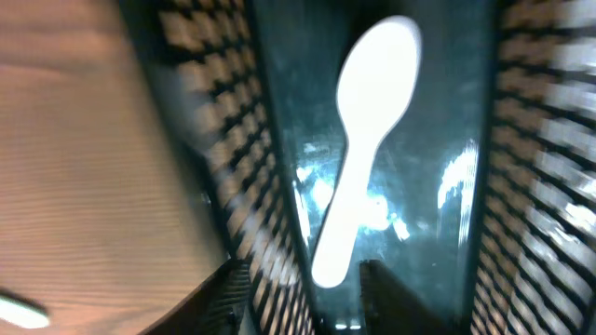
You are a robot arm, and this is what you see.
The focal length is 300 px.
fingertip plane to the white spoon at pixel column 379, row 71	8 cm
side offset from the gripper to the white spoon at pixel column 379, row 71	right 4 cm
Image vertical correction to aim the jaws at the white spoon at pixel column 379, row 71	up
